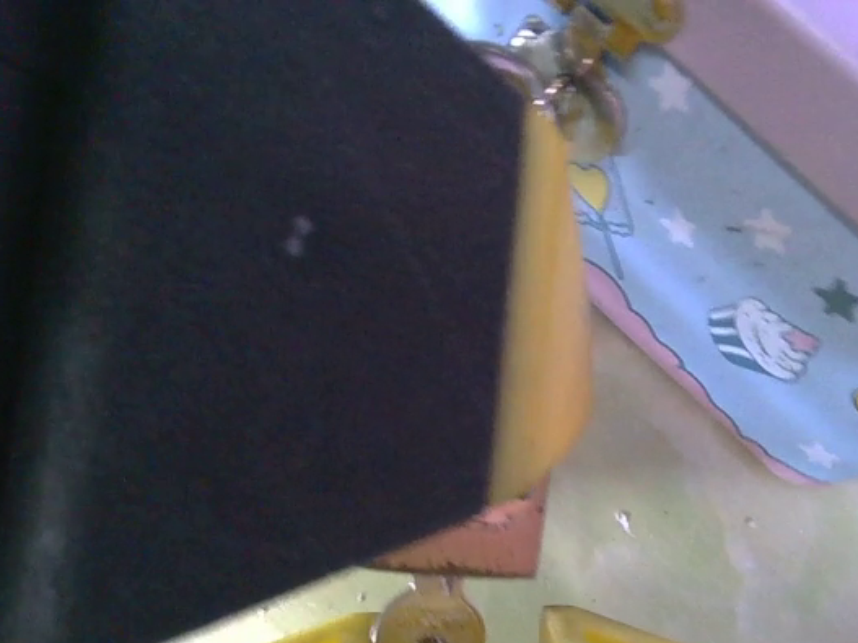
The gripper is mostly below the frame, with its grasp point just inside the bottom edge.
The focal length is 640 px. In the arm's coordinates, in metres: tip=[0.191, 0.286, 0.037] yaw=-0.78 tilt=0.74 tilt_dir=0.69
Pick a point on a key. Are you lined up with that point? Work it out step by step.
Key: pixel (430, 622)
Where the gripper would land if lowered vertically: (462, 640)
Gap right in the image ~ -0.005 m
Gap up in the image ~ 0.004 m
Image right, in the arm's axes = (cos(yaw), sin(yaw)) = (cos(-0.78), sin(-0.78)) = (0.711, -0.703)
Image up, in the arm's axes = (-sin(yaw), cos(yaw)) = (0.703, 0.711)
Move = gap right * image right + gap up * image up = -0.005 * (0.711, -0.703) + 0.004 * (0.703, 0.711) = (-0.001, 0.006) m
Goal = tip + move = (0.191, 0.286) + (-0.001, 0.006) = (0.190, 0.292) m
Distance to move = sqrt((-0.001)**2 + 0.006**2) = 0.006 m
Lined up (within 0.02 m)? 0.006 < 0.02, so yes
